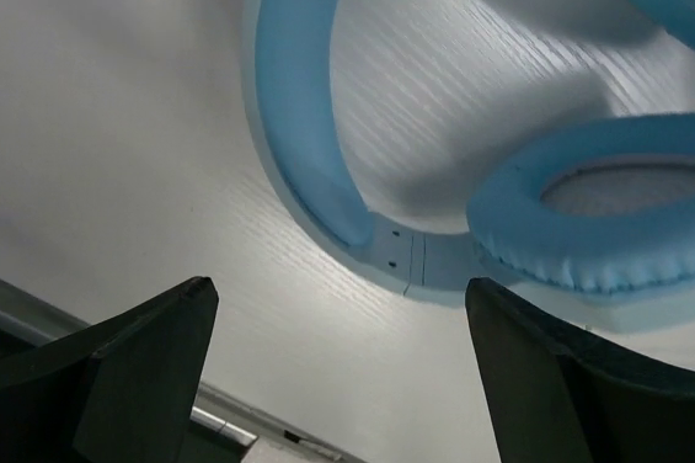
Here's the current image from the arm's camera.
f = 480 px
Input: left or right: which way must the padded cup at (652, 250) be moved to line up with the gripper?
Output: Left.
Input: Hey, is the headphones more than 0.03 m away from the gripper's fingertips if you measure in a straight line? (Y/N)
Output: Y.
